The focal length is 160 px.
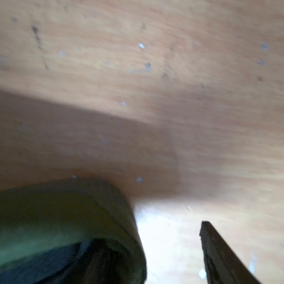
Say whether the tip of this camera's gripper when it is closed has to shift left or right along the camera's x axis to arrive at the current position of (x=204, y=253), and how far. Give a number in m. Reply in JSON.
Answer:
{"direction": "right", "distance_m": 0.029}

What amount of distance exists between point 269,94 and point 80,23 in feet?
0.473

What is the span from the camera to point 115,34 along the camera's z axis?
10.9 centimetres

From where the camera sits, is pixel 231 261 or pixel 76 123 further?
pixel 76 123

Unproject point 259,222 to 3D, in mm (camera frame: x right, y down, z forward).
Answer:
(97, 61, 124)

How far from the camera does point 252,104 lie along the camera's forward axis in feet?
0.379

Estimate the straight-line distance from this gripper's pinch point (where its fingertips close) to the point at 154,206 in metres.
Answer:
0.026

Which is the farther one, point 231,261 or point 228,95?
point 228,95

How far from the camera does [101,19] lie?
0.354 ft

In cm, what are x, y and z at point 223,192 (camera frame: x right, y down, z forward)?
(6.5, 3.7, 12.1)

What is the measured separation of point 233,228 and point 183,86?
11.2 cm

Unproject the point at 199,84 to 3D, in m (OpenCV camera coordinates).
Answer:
(0.042, -0.039, 0.113)

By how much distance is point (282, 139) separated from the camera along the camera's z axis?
0.118 metres

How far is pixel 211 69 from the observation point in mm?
112

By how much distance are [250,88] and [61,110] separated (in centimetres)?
13.8

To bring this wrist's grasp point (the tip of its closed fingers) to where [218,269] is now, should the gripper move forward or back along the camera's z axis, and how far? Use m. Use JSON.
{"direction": "back", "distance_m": 0.029}

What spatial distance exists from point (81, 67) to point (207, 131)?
0.322 ft

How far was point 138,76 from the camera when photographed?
4.40 inches

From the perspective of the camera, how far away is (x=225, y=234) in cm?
12.4

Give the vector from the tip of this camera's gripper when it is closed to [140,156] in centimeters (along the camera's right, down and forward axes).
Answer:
(-0.8, -4.0, 2.2)

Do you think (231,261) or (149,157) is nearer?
(231,261)

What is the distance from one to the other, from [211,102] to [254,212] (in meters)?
0.091

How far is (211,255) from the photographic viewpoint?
77 millimetres

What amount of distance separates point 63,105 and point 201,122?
0.322ft

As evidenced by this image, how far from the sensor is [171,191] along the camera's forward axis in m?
0.120
